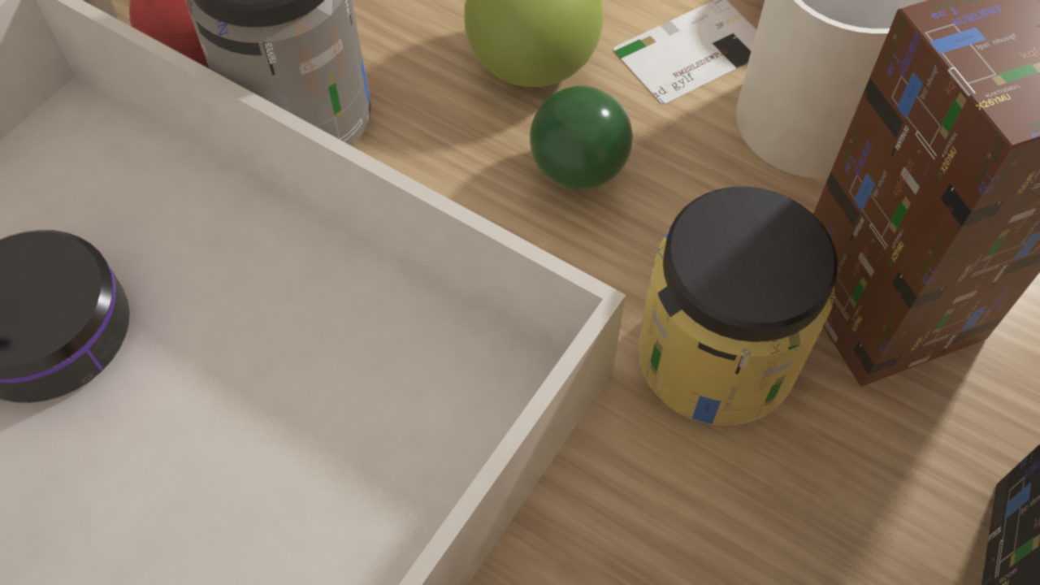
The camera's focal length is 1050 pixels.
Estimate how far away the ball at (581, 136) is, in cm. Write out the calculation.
Physical size ≈ 5.5 cm
Opposite edges: (544, 174), (617, 101)
Apparent size = √((617 − 544)² + (174 − 101)²) = 103 px
Depth = focal length × physical size / apparent size = 1050 × 5.5 / 103 = 56.1 cm
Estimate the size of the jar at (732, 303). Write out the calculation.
Physical size ≈ 11.7 cm
Opposite edges: (678, 412), (786, 196)
Apparent size = √((786 − 678)² + (412 − 196)²) = 241 px
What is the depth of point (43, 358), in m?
0.494
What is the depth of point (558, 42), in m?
0.581
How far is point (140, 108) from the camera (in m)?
0.613
